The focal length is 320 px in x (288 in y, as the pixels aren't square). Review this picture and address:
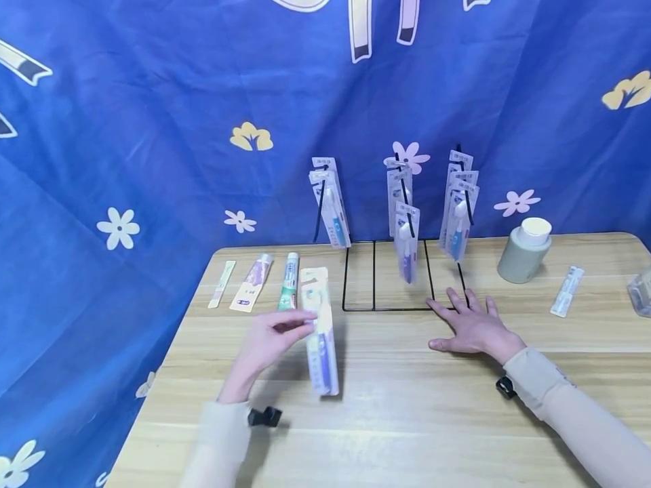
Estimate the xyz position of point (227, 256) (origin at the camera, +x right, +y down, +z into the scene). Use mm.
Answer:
(-248, 34, 832)

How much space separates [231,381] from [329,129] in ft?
1.505

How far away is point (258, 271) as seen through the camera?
29.63 inches

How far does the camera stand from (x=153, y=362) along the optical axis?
26.83 inches

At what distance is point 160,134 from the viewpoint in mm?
574

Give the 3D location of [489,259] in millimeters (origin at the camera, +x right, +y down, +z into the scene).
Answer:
(368, 39, 695)

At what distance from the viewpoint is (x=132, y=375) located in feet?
2.064

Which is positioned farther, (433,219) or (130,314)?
(433,219)

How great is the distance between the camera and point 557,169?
575 mm

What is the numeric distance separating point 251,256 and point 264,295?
14.9 cm

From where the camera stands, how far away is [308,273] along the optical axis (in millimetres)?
511

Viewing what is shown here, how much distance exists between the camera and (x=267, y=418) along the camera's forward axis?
0.475 metres

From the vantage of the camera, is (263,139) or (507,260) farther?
(507,260)

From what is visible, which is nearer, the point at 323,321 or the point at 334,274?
the point at 323,321

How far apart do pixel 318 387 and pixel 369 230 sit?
1.334 ft

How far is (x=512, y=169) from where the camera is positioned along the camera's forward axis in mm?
585

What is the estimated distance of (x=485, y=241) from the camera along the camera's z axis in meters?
0.727

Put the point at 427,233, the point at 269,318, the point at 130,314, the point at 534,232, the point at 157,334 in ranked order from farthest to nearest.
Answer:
the point at 427,233 → the point at 157,334 → the point at 130,314 → the point at 534,232 → the point at 269,318

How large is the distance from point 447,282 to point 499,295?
10.5cm

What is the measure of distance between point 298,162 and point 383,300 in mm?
350

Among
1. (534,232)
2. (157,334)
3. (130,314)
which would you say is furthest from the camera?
(157,334)

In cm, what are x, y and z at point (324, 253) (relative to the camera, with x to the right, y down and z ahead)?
(-0.2, 2.8, 79.5)

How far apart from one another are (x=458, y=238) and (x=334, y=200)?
0.234 m
